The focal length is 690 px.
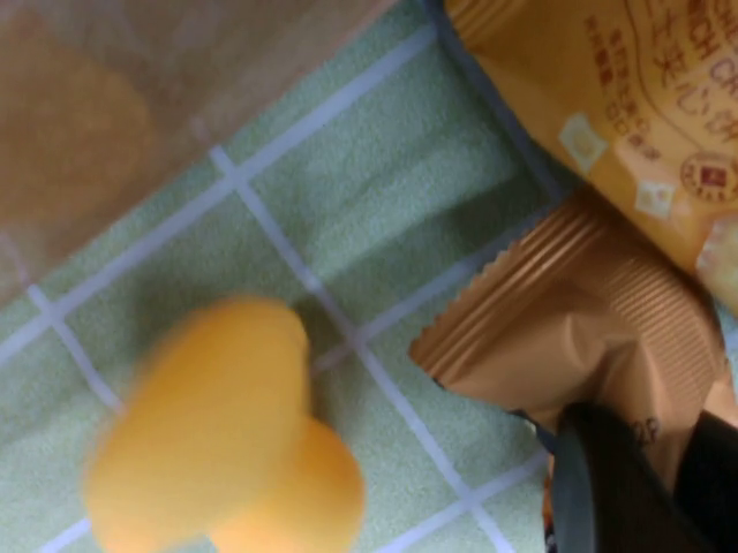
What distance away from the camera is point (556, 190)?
12.5cm

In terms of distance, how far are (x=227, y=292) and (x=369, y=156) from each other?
0.123 ft

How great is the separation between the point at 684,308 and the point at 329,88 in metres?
0.070

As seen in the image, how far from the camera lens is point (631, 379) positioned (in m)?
0.094

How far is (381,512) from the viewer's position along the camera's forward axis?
0.138 m

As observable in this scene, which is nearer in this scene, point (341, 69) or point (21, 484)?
point (341, 69)

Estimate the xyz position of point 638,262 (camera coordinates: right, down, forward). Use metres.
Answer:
(0.038, -0.003, 0.097)

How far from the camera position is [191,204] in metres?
0.132

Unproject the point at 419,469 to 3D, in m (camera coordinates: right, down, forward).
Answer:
(0.011, 0.036, 0.136)

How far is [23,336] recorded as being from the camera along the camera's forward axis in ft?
0.458

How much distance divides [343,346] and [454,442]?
28mm

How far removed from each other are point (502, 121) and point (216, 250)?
0.190 feet

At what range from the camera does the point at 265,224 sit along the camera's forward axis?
131mm

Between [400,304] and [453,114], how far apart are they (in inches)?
1.41

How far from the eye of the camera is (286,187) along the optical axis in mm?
130

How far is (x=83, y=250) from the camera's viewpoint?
5.32 inches

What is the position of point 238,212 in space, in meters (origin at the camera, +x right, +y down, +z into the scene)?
(-0.024, -0.014, 0.131)

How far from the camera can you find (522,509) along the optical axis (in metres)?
0.135

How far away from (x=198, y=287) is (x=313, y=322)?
0.023 metres
